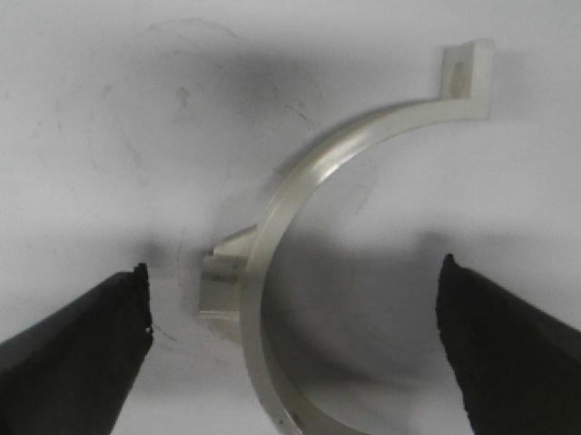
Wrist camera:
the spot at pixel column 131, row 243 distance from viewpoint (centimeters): 14.0
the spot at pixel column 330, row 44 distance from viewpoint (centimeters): 13.6
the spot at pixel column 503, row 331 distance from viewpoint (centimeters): 8.8
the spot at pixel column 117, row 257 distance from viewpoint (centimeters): 14.1
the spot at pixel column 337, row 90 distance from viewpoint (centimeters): 13.8
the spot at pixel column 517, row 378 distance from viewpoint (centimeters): 8.3
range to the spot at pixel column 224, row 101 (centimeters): 13.6
